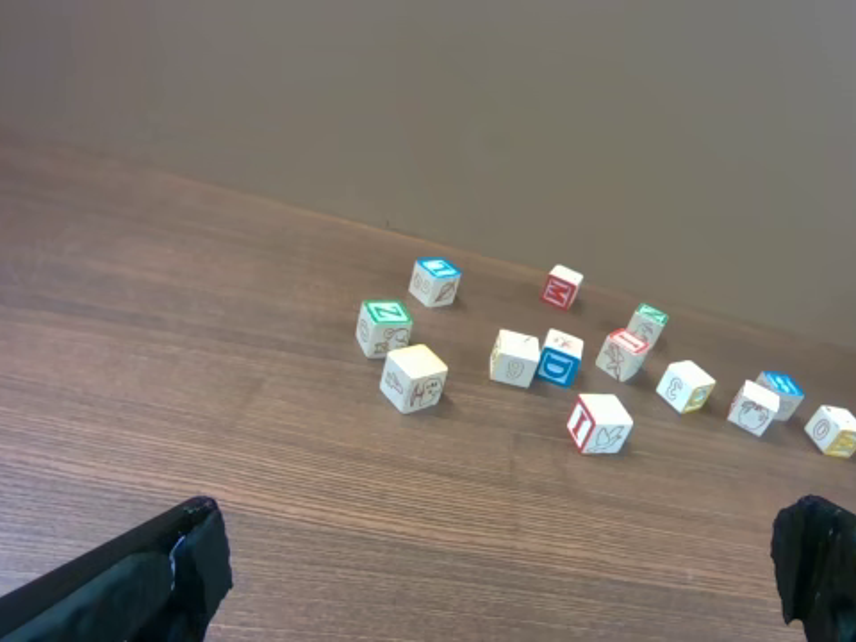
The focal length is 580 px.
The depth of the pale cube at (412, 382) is 0.364m.
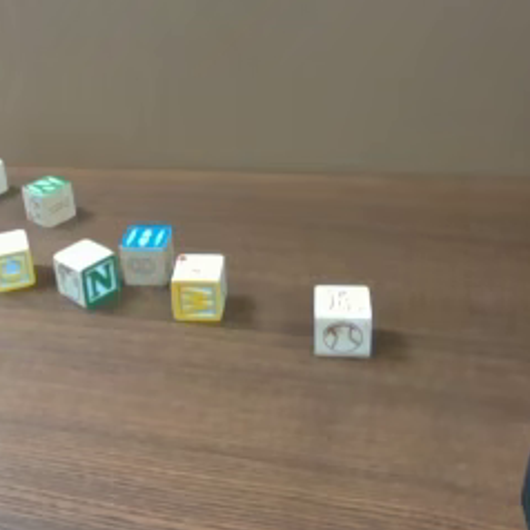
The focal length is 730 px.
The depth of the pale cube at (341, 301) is 0.398m.
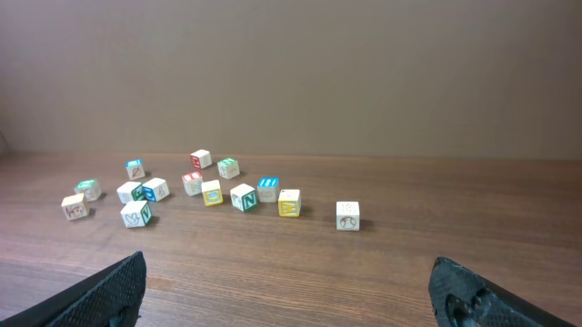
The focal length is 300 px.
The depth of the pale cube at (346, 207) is 0.402m.
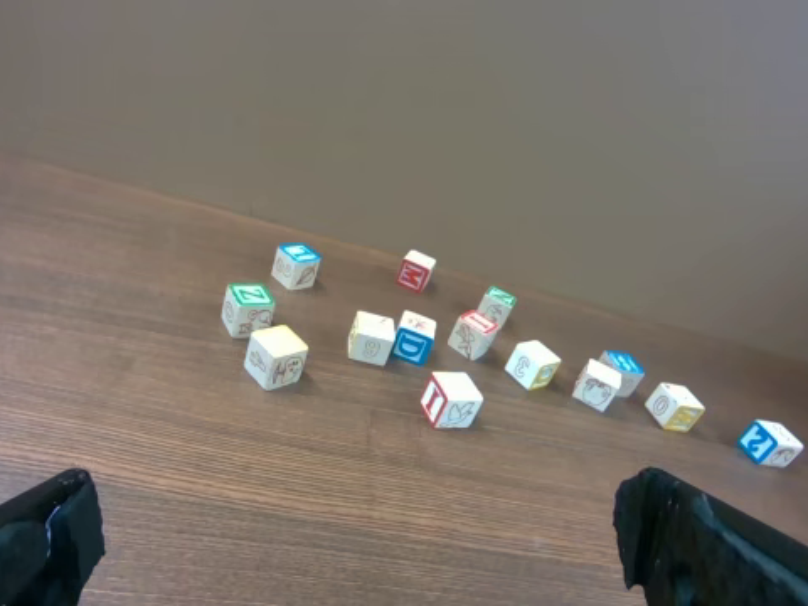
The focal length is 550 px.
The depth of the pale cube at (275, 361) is 0.364m.
